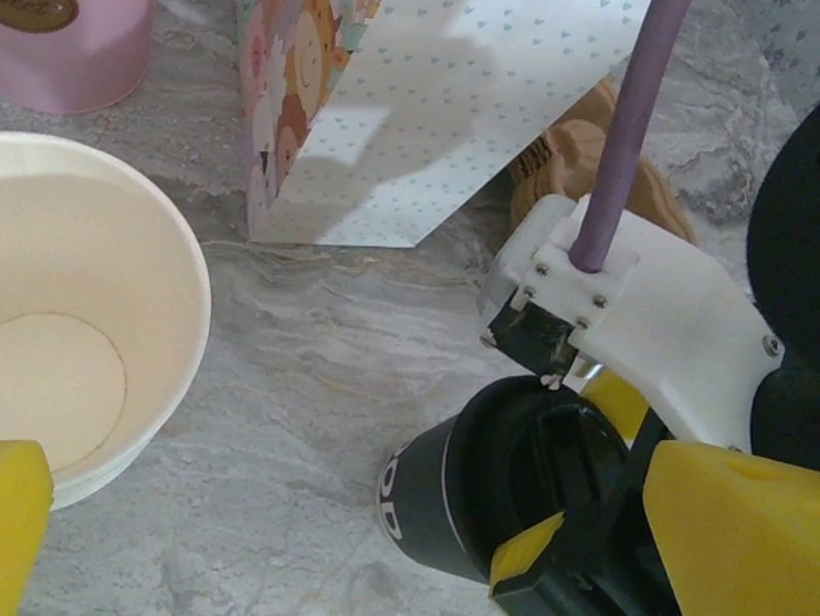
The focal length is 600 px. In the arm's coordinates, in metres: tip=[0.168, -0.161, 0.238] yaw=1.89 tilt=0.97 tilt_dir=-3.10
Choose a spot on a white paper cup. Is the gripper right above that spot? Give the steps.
White paper cup: pixel (26, 326)
Where the gripper would land: (172, 530)
Error right in the image ≈ -0.072 m
Error up in the image ≈ 0.067 m
Image right, in the arm's axes = (cos(yaw), sin(yaw)) = (cos(1.89), sin(1.89)) = (-0.314, 0.949)
Image up, in the arm's axes = (-sin(yaw), cos(yaw)) = (-0.949, -0.314)
Move = error right · image right + error up · image up = -0.072 · (-0.314, 0.949) + 0.067 · (-0.949, -0.314) = (-0.041, -0.089) m
Goal = tip + move = (0.168, -0.161) + (-0.041, -0.089) = (0.127, -0.250) m
Length of the move = √((-0.041)² + (-0.089)²) = 0.098 m
Lined up (within 0.02 m)? 0.098 ≥ 0.02, so no
